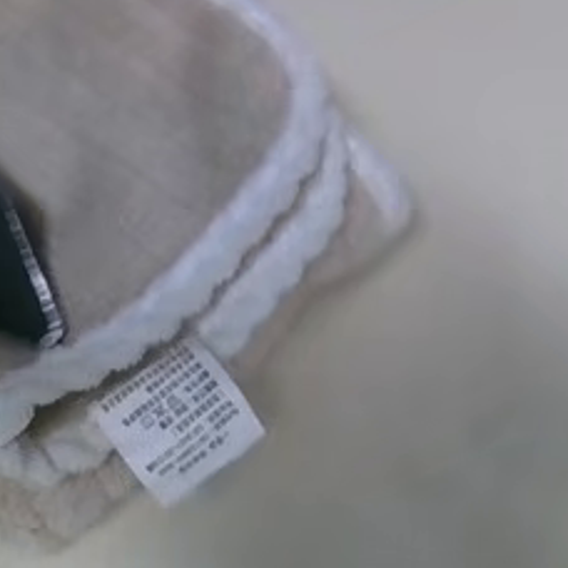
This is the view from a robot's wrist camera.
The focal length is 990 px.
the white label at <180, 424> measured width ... 2.9 centimeters.
